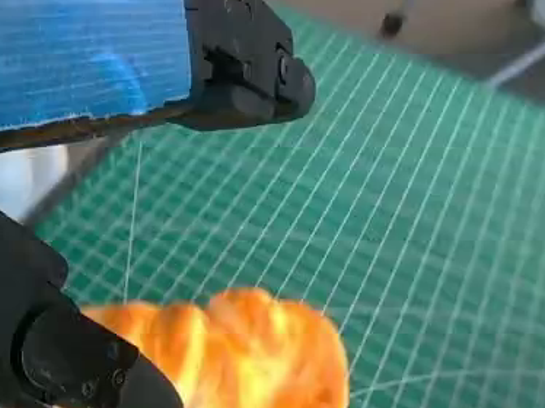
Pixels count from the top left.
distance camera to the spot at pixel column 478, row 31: 153.7 centimeters
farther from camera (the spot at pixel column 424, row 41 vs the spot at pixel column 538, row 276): the spot at pixel column 424, row 41
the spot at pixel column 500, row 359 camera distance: 23.3 centimeters
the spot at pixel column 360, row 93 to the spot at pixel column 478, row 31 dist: 136.7 centimeters
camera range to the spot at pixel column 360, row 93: 31.5 centimeters
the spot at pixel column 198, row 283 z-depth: 23.3 centimeters
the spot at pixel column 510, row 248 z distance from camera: 26.6 centimeters
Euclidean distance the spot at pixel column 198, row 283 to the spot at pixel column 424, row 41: 143.5 centimeters
